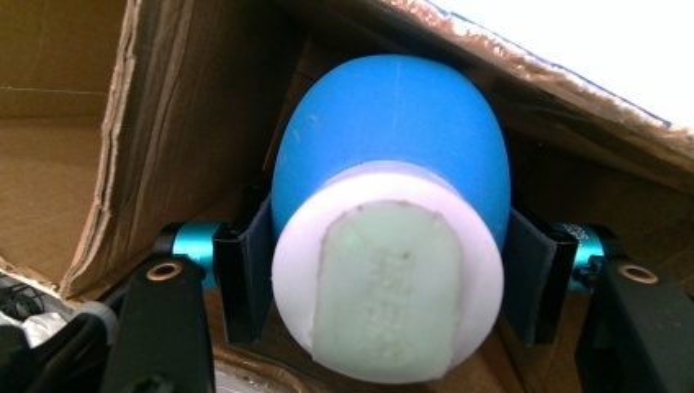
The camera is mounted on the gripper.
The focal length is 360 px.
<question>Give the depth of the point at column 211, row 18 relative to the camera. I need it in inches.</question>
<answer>Seen from the camera, the point at column 211, row 18 lies at a depth of 3.8 inches.</answer>
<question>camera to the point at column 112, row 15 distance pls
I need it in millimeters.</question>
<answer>Relative to the camera, the point at column 112, row 15 sits at a depth of 185 millimeters.</answer>
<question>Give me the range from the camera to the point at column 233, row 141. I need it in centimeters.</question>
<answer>The depth of the point at column 233, row 141 is 15.7 centimeters.</answer>
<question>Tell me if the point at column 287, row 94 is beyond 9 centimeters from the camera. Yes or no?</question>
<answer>yes</answer>
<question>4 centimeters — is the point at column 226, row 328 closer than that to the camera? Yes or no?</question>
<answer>no</answer>
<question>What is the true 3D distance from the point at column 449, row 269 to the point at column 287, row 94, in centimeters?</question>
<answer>The distance of the point at column 449, row 269 from the point at column 287, row 94 is about 18.9 centimeters.</answer>
